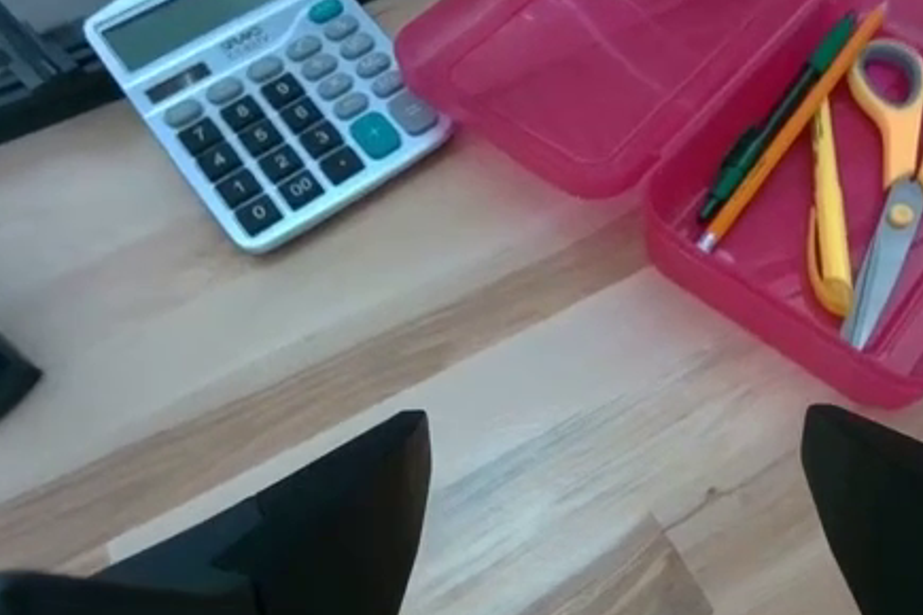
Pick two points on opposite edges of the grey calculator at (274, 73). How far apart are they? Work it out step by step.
Real span: about 11.7 cm
Edges: (167, 150), (363, 11)
Span in the image = sqrt((363 - 167)^2 + (150 - 11)^2) = 240 px
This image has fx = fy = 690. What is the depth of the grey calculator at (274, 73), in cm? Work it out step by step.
Depth = focal length * real span / span in the image = 690 * 11.7 / 240 = 33.6 cm
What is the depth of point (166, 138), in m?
0.315
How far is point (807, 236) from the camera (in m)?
0.301
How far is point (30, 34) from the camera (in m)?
0.342
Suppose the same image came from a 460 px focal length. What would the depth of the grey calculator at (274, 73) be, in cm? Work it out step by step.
Depth = focal length * real span / span in the image = 460 * 11.7 / 240 = 22.4 cm
